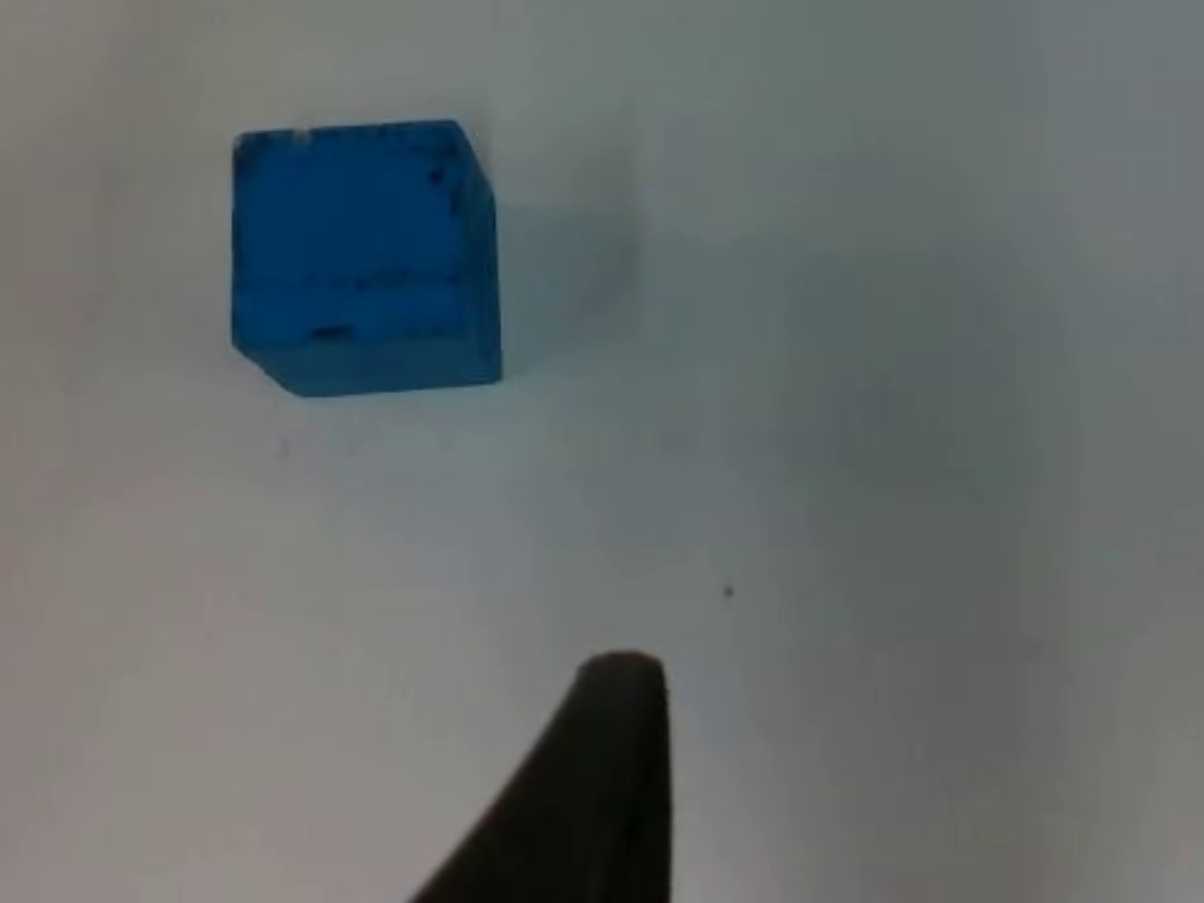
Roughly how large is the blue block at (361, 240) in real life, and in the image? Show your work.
Physical size ≈ 6.3 cm
Edges: (356, 127), (369, 391)
Size in pixels = √((369 − 356)² + (391 − 127)²) = 264 px
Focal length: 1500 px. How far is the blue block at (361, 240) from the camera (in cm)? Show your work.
Depth = focal length × physical size / size in pixels = 1500 × 6.3 / 264 = 35.8 cm
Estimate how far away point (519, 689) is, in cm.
34.9
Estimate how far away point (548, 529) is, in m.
0.36
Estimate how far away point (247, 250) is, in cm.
32.7
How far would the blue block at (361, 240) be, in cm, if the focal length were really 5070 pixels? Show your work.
Depth = focal length × physical size / size in pixels = 5070 × 6.3 / 264 = 121.0 cm
